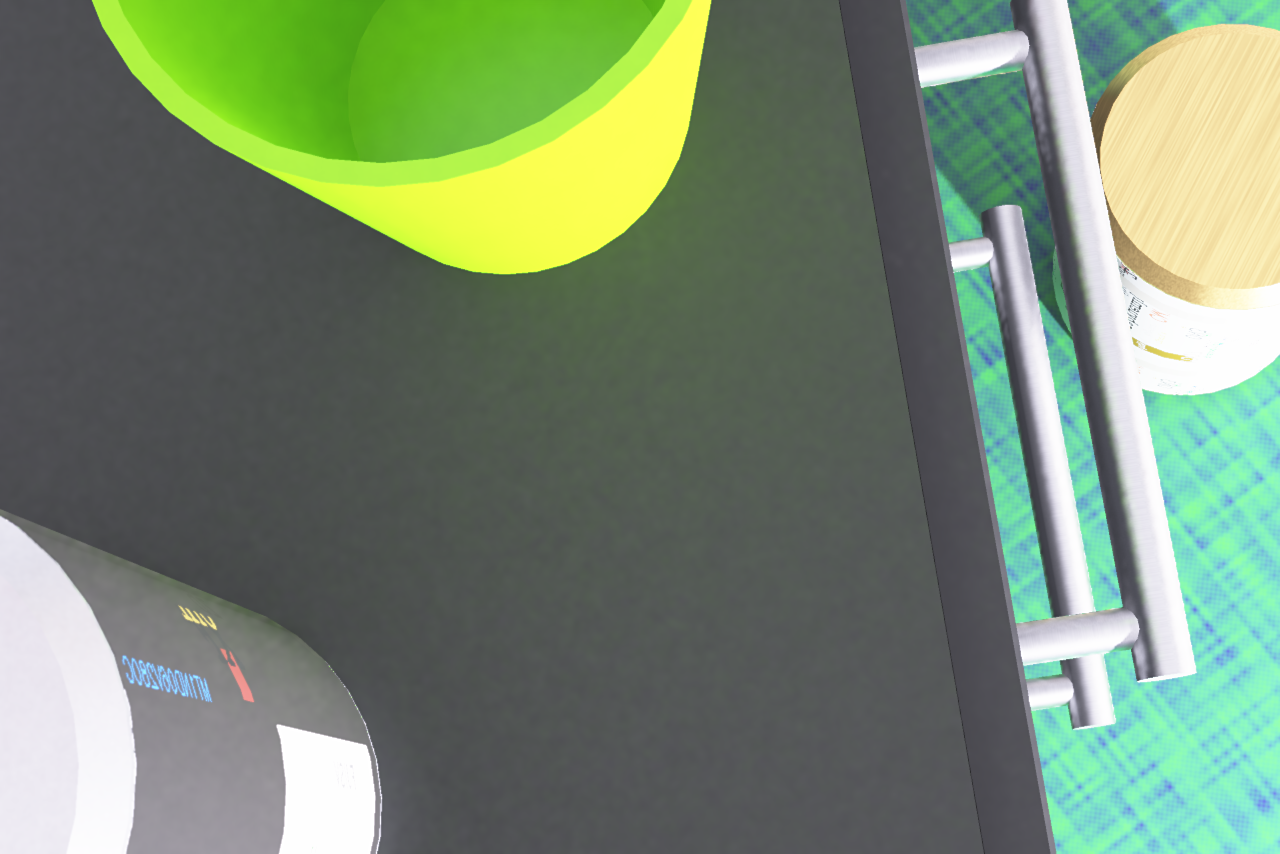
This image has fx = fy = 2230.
What distance is the can at [1195, 205] from the camera at? Tell me briefly.
=> 21.6 inches, roughly.
Which is closer to where the photo was taken from, the spot at pixel [1185, 183] or the spot at pixel [1268, 365]? Tell me briefly.
=> Closer: the spot at pixel [1185, 183]
Distance of the spot at pixel [1119, 64] from camera < 10 inches? Write 1 for yes and 0 for no.
=> 0
